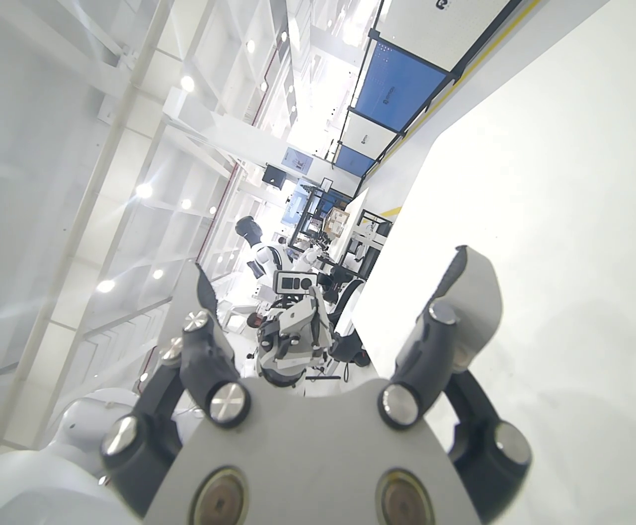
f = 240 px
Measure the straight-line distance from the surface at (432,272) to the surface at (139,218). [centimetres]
~458.0 cm
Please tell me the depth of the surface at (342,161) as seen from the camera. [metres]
~5.271 m
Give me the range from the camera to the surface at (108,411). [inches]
~15.1 in
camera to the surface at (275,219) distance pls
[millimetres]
~5862 mm
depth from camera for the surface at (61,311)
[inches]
~110.5 in
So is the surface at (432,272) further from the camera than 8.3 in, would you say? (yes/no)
yes
